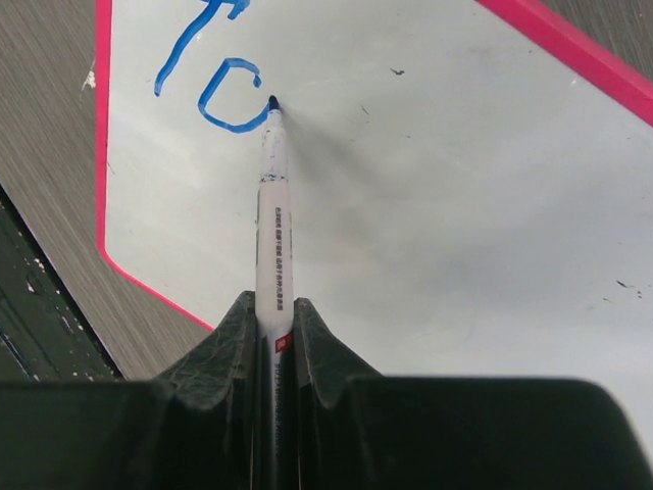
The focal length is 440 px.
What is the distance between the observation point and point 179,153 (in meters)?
0.192

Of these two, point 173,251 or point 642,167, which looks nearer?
point 642,167

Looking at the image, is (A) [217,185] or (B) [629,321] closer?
(B) [629,321]

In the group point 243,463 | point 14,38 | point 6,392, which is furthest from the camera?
point 14,38

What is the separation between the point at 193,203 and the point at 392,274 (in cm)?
10.4

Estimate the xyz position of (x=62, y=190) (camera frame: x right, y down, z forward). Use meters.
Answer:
(-0.196, -0.041, 0.311)

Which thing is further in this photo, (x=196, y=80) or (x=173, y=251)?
(x=173, y=251)

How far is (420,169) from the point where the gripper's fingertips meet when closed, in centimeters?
6.6

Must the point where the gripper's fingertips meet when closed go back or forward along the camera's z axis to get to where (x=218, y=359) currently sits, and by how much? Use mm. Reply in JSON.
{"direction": "back", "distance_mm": 61}

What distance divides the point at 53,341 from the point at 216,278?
0.569ft

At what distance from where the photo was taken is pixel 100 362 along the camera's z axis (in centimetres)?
34.1

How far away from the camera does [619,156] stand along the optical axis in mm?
124

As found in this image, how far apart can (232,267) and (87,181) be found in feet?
0.487

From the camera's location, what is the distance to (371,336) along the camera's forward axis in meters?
0.246

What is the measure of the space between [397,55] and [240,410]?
10.1 cm

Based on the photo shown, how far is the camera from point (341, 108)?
145 mm

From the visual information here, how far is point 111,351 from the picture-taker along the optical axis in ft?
1.116

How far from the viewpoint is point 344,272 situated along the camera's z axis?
21.3cm

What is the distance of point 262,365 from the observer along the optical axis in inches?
4.19

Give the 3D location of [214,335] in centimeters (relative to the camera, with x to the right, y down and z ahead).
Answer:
(-2.7, 2.2, 10.3)

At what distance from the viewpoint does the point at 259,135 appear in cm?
16.8

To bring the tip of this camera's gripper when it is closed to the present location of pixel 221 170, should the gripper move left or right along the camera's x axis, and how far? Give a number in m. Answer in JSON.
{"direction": "left", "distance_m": 0.029}

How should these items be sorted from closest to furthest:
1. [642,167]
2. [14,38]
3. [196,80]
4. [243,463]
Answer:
[243,463] → [642,167] → [196,80] → [14,38]

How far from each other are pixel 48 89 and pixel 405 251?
27.9cm

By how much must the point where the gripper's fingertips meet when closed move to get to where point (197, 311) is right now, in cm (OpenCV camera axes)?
(-7.7, 2.9, 16.5)

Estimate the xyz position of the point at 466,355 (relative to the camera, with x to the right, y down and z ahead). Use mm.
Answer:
(68, 54, 222)

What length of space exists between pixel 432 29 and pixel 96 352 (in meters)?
0.340
